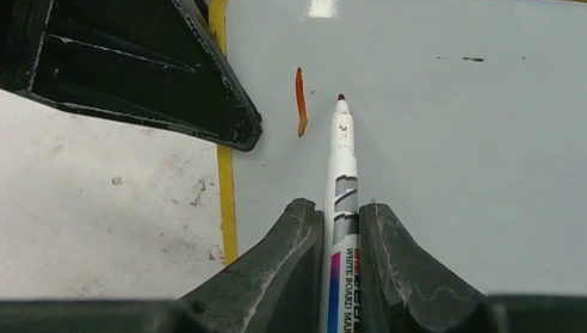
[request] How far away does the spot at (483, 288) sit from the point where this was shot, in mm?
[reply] 223
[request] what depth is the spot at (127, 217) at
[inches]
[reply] 14.3
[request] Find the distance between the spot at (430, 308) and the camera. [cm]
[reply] 7.1
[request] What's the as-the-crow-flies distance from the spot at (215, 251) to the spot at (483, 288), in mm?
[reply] 180
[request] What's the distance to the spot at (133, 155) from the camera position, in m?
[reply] 0.395
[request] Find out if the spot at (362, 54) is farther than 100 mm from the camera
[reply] yes
